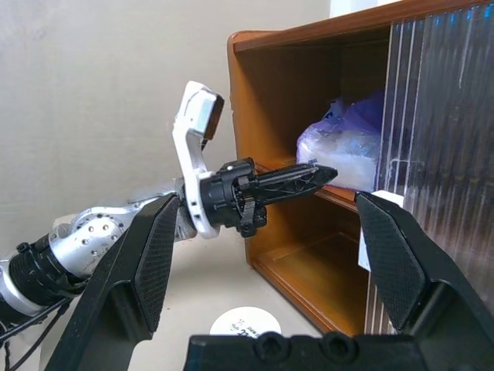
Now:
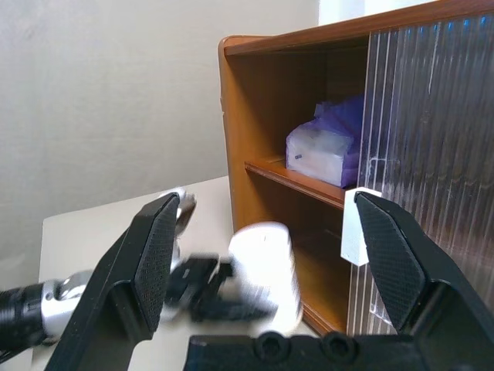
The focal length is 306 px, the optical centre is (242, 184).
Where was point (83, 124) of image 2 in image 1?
[94, 125]
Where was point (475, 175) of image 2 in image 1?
out of view
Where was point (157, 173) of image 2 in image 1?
[167, 173]
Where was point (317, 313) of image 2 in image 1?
[331, 321]
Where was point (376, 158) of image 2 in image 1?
[397, 159]
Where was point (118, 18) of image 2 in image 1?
[128, 18]
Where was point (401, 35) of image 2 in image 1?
[428, 23]
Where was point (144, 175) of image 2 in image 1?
[155, 174]
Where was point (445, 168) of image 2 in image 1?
[478, 170]
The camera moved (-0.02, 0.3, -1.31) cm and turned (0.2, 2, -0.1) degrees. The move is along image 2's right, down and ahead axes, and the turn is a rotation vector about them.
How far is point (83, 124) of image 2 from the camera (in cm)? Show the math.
Same point in image 1: (94, 125)
Lens distortion: small
With the camera's turn undone = (94, 125) rotated by (-0.2, -2, 0.1) degrees = (81, 125)
Parallax in x = 81 − 83 = -2 px, too small to triangulate
Estimated depth ≈ 83.5 cm
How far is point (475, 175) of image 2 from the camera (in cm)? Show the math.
Same point in image 1: out of view, so can't triangulate
Estimated depth ≈ 16.0 cm
